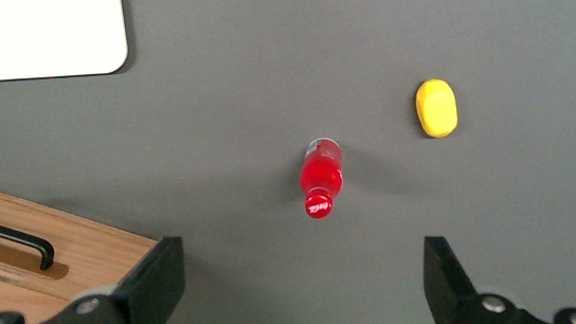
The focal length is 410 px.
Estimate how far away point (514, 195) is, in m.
0.606
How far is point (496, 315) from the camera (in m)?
0.090
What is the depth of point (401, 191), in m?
0.607
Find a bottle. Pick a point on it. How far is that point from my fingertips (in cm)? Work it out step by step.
Where the fingertips would meet: at (299, 244), depth ≈ 15.5 cm
Bottle: at (321, 178), depth ≈ 46.5 cm
Ahead = object depth - fingertip depth = 46.5 - 15.5 = 31.0 cm
Right of the fingertips ≈ 0.6 cm
Down from the fingertips ≈ 3.1 cm
Total distance = √(ahead² + right² + down²) = √(31.0² + 0.6² + 3.1²) = 31.2 cm
